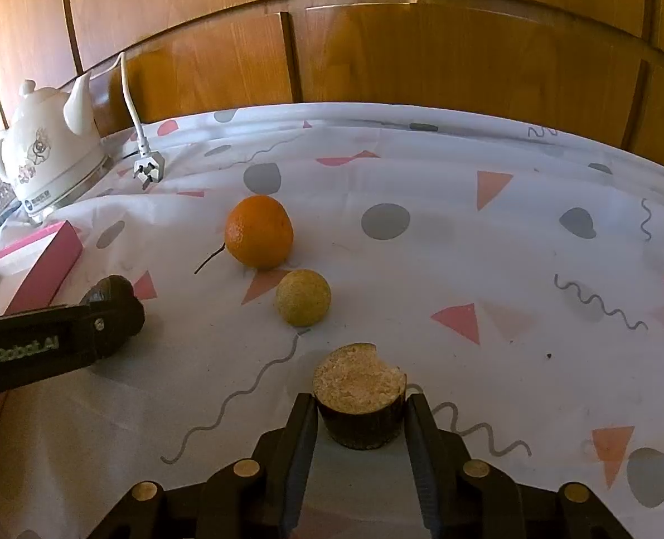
If I drew a straight line from the cut dark fruit at column 359, row 397 to the small yellow fruit at column 304, row 297, how long would it be? (in cm) A rough figure will do. Return JSON.
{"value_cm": 6}
Depth to the small yellow fruit at column 304, row 297, please. (in cm) A rough figure will do. Return JSON.
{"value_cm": 15}
If I drew a straight line from the patterned cloth at column 479, row 235 to point column 88, row 437, how long would it be? (in cm) A rough figure will do. Return JSON.
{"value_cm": 24}
